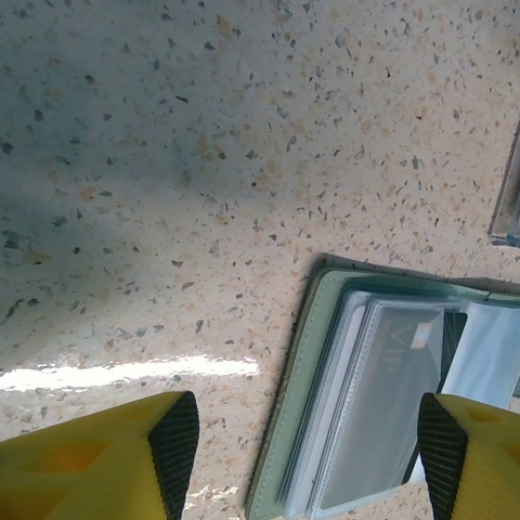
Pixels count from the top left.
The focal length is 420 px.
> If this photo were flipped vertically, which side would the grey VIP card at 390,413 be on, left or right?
right
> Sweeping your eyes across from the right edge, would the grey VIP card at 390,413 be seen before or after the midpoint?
before
